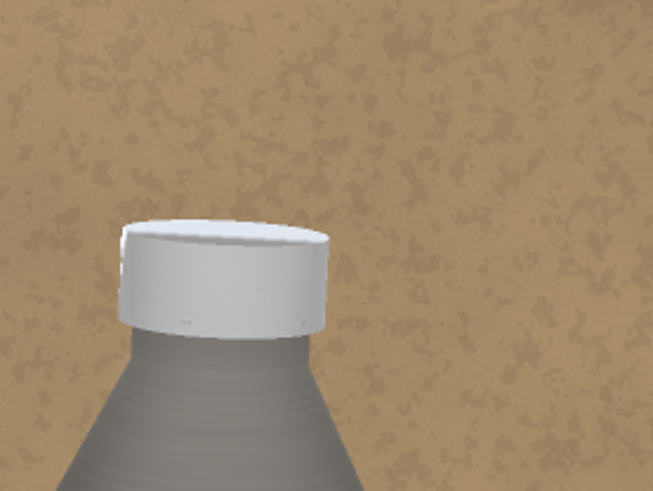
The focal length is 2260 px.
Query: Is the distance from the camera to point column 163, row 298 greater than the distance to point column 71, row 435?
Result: no
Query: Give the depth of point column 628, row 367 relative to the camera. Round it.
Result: roughly 17 inches
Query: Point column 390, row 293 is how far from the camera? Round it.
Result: roughly 17 inches
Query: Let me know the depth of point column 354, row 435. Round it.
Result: roughly 17 inches
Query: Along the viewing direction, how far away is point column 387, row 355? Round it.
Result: roughly 17 inches
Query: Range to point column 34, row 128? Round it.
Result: roughly 17 inches
